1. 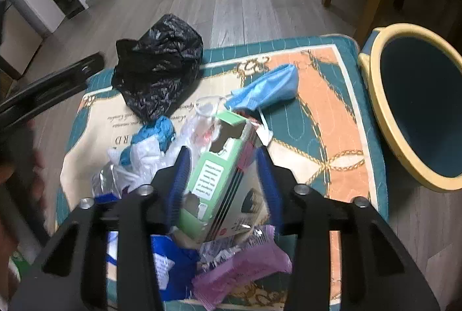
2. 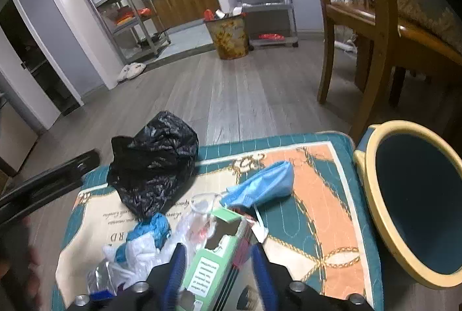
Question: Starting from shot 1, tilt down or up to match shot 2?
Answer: up

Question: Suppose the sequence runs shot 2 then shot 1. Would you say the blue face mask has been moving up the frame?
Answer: yes

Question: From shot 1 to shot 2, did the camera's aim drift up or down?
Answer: up

